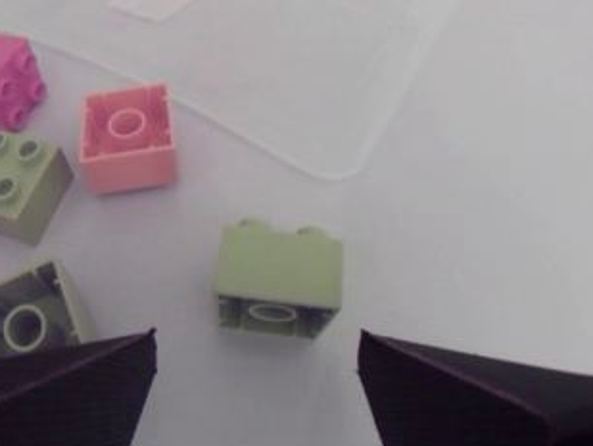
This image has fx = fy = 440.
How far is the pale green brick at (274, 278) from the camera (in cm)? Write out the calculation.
Physical size: about 3.1 cm
Edge pixels: (215, 271), (342, 287)
Size in the image = sqrt((342 - 215)^2 + (287 - 271)^2) = 128 px
Distance = focal length * physical size / size in the image = 440 * 3.1 / 128 = 10.7 cm
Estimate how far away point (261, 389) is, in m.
0.122
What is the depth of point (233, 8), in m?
0.211
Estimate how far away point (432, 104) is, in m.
0.187
